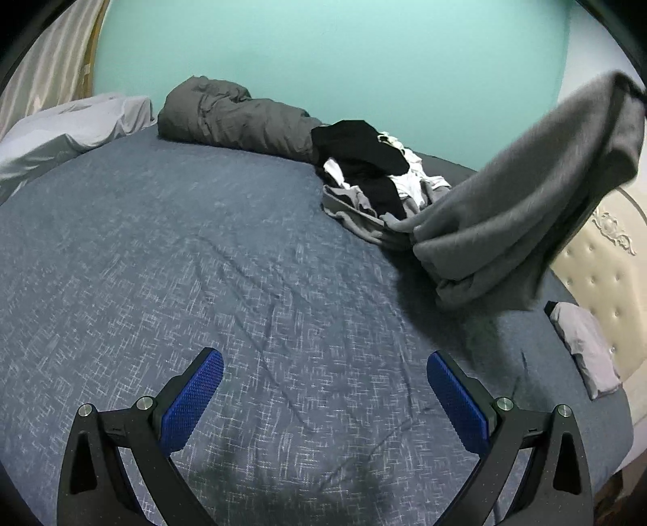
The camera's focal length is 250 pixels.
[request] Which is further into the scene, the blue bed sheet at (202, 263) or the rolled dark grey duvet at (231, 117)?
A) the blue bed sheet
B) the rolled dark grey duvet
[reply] B
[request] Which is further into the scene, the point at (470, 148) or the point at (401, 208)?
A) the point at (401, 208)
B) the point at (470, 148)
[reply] B
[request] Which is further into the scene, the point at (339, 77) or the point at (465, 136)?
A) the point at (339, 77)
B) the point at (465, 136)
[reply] B
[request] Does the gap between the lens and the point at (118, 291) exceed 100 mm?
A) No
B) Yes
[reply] B
